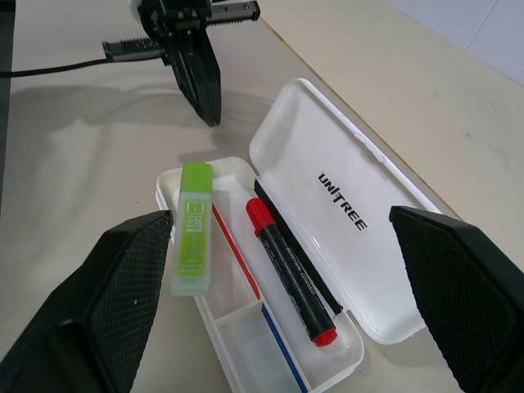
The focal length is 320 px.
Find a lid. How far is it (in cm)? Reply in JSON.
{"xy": [330, 182], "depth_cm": 23.7}
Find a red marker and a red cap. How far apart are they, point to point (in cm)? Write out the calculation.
Red marker: pixel (319, 325), depth ~ 20.7 cm
Red cap: pixel (257, 210), depth ~ 26.3 cm
Difference in the image plane ~ 8.2 cm
Depth difference = 26.3 - 20.7 = 5.6 cm
Distance = sqrt(difference in the image plane**2 + depth difference**2) = sqrt(8.2**2 + 5.6**2) = 9.9 cm
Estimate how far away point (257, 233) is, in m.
0.256
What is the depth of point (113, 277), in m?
0.063
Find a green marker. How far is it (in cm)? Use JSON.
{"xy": [191, 268], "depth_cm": 20.0}
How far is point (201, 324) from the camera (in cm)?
21.7
